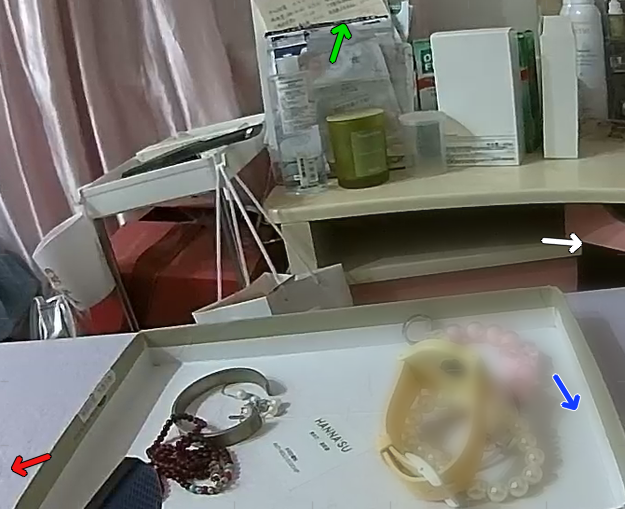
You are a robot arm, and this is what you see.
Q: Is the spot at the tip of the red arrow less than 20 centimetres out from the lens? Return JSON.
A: {"value": false}
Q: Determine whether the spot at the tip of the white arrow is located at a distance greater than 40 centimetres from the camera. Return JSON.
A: {"value": true}
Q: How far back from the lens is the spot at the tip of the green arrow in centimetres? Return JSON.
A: {"value_cm": 80.0}
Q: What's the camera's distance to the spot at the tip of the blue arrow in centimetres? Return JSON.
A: {"value_cm": 26.9}
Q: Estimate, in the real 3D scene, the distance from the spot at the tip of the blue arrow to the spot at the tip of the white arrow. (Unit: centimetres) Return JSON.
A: {"value_cm": 47.3}
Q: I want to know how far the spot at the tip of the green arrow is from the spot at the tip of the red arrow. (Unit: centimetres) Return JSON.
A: {"value_cm": 70.9}
